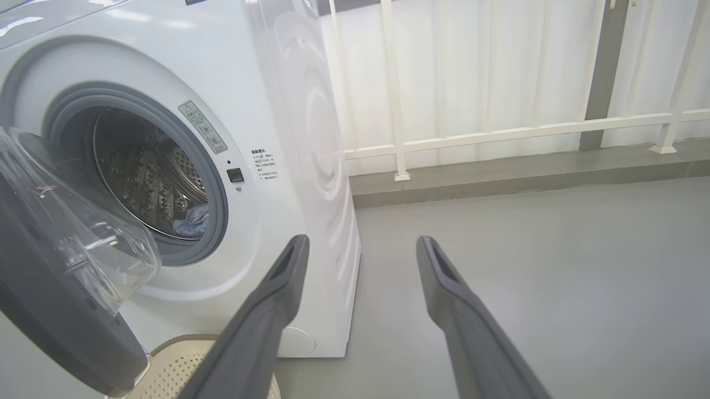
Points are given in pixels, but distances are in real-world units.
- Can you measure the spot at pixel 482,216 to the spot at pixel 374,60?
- 84.4 cm.
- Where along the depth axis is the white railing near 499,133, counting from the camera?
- 122.7 cm.
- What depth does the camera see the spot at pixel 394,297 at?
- 77.5 cm.
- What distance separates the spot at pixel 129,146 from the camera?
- 69.7 cm.
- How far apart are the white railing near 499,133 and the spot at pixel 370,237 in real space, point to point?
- 77.3 cm.
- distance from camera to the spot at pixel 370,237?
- 107.8 cm.
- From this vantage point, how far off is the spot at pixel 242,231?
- 48.2 cm.
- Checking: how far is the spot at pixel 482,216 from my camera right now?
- 106.9 cm.
